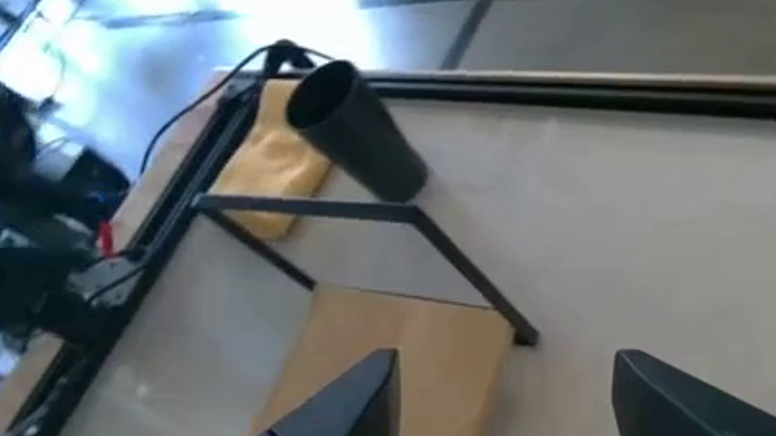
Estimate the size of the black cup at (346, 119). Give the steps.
Physical size ≈ 14.3 cm
Opposite edges: (305, 78), (418, 191)
Size in the image = √((418 − 305)² + (191 − 78)²) = 160 px
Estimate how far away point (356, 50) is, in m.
2.520
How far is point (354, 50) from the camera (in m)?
2.520
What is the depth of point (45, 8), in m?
4.243
